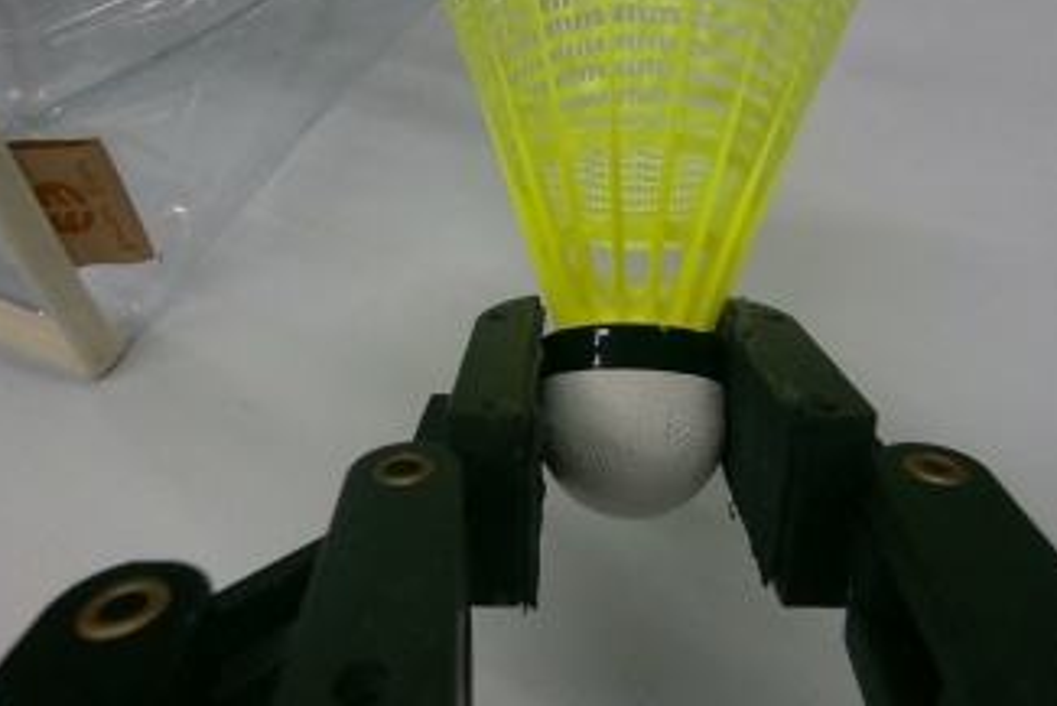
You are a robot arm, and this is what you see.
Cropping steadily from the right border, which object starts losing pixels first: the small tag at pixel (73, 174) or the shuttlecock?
the shuttlecock
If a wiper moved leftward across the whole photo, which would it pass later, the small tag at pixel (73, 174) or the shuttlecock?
the small tag
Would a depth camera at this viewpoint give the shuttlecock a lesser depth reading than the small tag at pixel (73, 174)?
yes
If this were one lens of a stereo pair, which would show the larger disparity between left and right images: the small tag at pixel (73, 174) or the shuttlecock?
the shuttlecock
